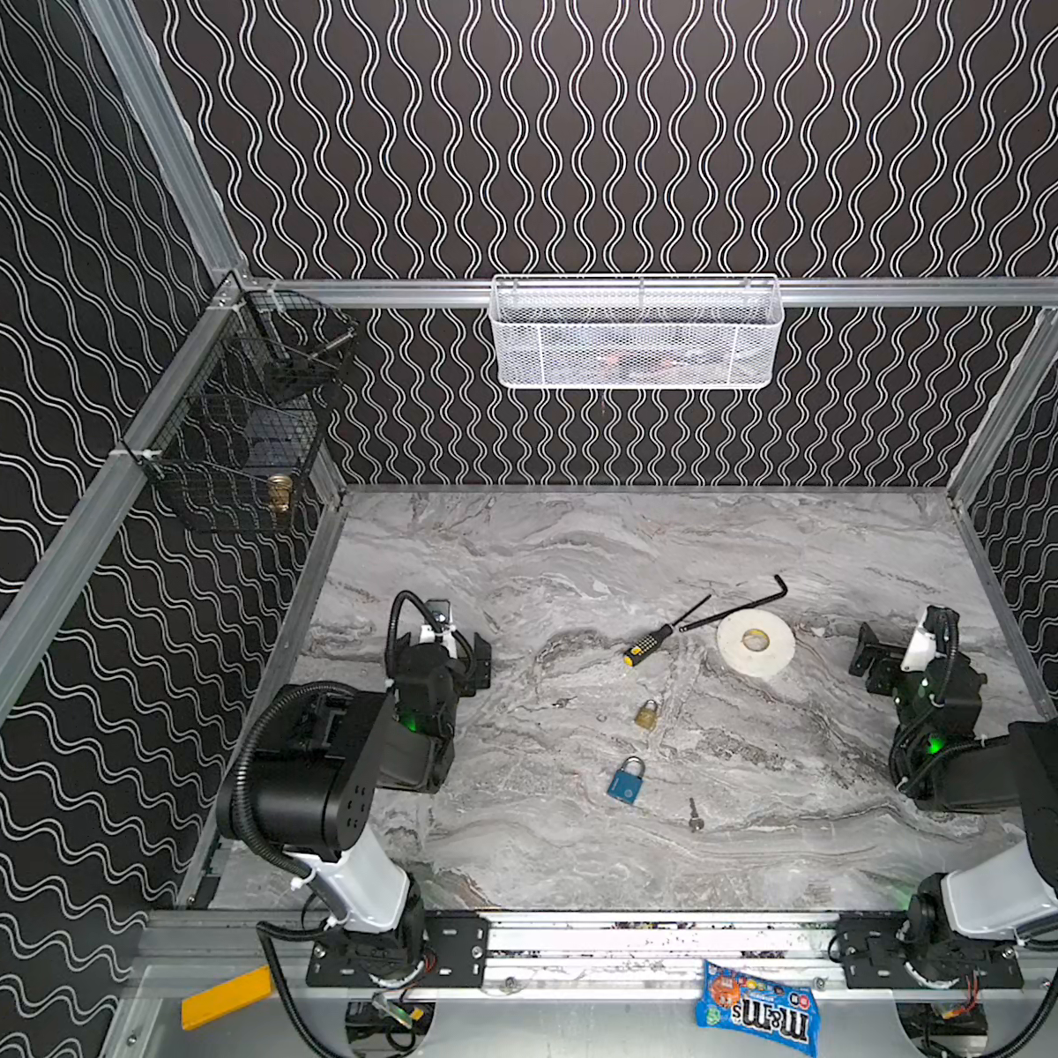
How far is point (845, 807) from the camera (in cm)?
86.8
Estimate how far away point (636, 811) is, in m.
0.859
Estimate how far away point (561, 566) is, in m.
1.116
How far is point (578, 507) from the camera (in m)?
1.194
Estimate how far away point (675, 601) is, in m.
1.069
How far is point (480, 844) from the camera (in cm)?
84.3
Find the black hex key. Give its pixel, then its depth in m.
(778, 579), 1.096 m
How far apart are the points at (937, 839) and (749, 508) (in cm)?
60.4
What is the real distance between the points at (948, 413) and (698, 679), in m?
0.642
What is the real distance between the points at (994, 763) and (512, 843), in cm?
56.1
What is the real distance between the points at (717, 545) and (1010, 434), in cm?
52.9
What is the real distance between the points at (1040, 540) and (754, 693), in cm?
51.7
